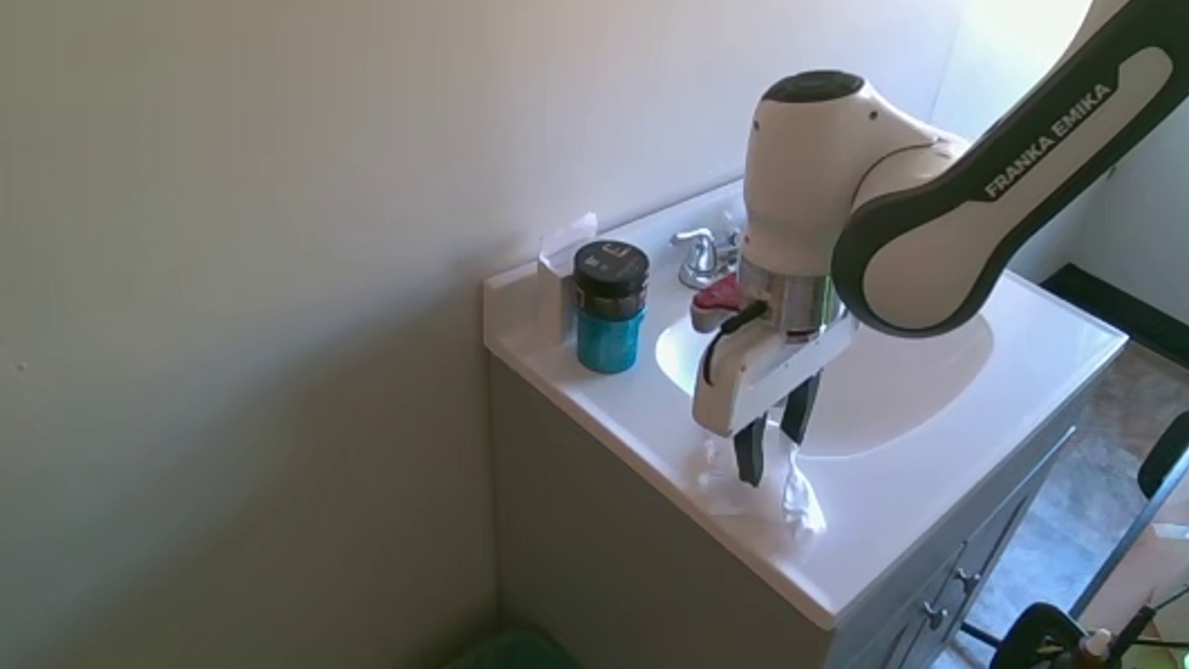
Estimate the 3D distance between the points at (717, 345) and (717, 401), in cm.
4.7
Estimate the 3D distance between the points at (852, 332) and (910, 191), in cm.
25.8
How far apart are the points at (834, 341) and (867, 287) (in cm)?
21.9
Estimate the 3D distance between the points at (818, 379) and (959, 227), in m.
0.289
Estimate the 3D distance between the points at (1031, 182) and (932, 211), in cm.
5.6
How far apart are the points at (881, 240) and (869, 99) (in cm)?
12.2
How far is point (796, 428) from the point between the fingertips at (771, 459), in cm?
3.7
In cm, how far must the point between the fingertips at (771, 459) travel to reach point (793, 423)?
3.9
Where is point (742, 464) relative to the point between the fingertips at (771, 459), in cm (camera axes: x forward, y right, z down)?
-3.6, -2.8, 0.2
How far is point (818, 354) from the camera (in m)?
0.754
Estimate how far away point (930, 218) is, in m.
0.522
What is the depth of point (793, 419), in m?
0.817
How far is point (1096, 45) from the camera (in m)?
0.471
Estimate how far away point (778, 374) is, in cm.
71.1
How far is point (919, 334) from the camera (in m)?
0.566
